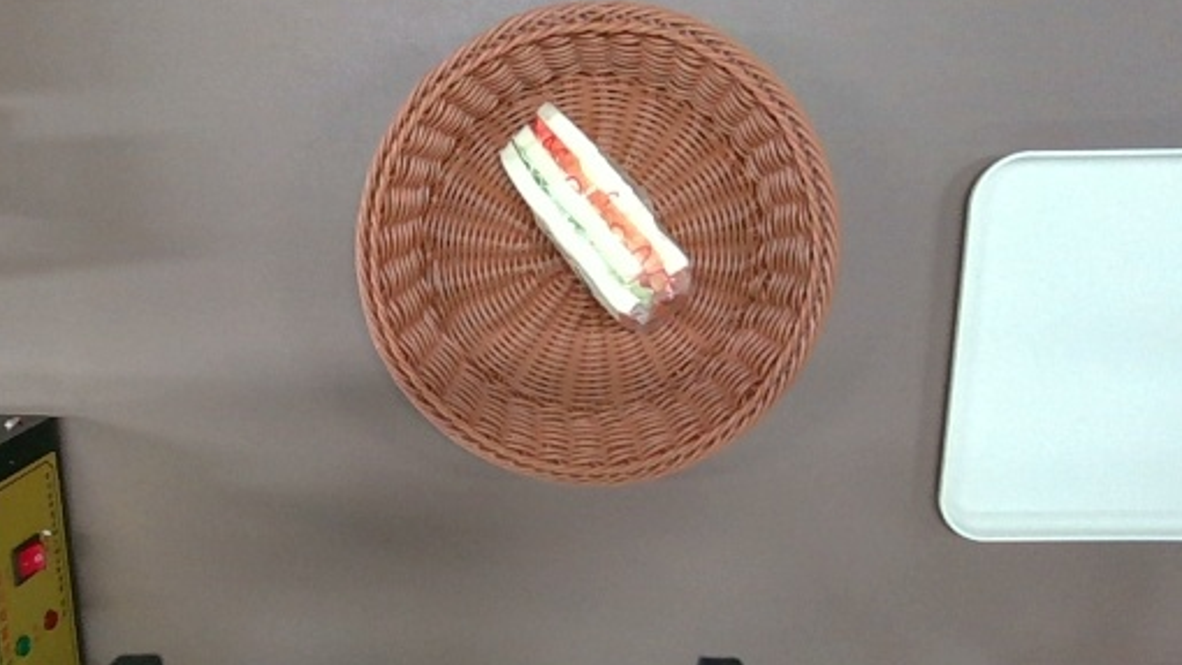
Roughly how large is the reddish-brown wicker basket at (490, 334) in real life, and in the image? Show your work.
Real size ~ 29.1 cm
Opposite edges: (596, 3), (596, 483)
Apparent size = 483 - 3 = 480 px
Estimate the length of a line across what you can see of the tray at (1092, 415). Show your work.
Real size ~ 26.6 cm
Opposite edges: (1090, 154), (1090, 538)
Apparent size = 538 - 154 = 384 px
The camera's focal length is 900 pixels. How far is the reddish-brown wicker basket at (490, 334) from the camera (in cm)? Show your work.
Distance = focal length * real size / apparent size = 900 * 29.1 / 480 = 54.6 cm
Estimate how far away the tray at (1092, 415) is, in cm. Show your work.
Distance = focal length * real size / apparent size = 900 * 26.6 / 384 = 62.3 cm
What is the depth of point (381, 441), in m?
0.641
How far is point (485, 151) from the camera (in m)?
0.578
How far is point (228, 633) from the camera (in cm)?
68.3
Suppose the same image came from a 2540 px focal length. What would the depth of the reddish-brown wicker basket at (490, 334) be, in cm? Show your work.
Distance = focal length * real size / apparent size = 2540 * 29.1 / 480 = 154.0 cm
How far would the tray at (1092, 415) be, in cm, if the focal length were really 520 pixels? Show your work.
Distance = focal length * real size / apparent size = 520 * 26.6 / 384 = 36.0 cm
